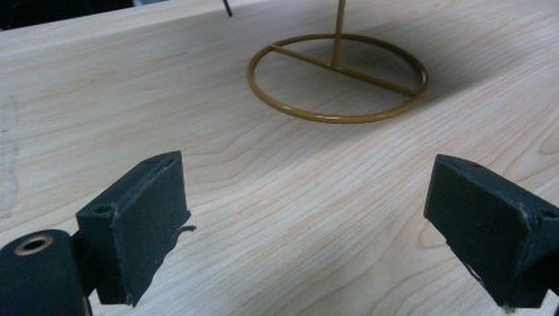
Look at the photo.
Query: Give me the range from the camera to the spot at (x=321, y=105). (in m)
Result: 0.223 m
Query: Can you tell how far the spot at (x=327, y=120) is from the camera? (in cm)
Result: 20.8 cm
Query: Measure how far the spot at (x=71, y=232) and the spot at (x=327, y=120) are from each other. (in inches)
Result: 6.7 in
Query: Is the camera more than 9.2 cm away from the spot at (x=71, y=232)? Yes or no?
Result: yes
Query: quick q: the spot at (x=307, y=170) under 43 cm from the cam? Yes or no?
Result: yes
